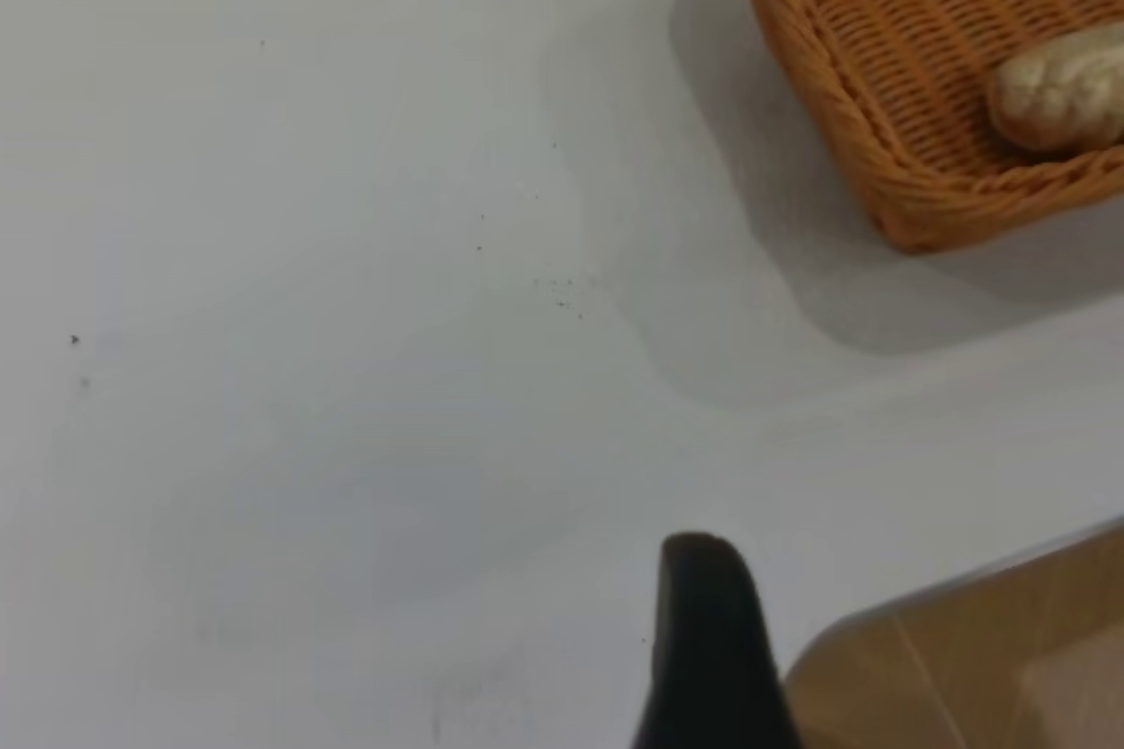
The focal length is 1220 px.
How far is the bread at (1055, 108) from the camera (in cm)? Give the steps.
Physical size: about 4.2 cm
Opposite edges: (1055, 39), (1055, 151)
Size in pixels = 151 - 39 = 112 px
Depth = focal length * physical size / size in pixels = 1220 * 4.2 / 112 = 45.8 cm
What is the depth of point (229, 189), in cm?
52.3
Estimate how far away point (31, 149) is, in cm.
53.9
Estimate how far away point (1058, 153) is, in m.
0.458
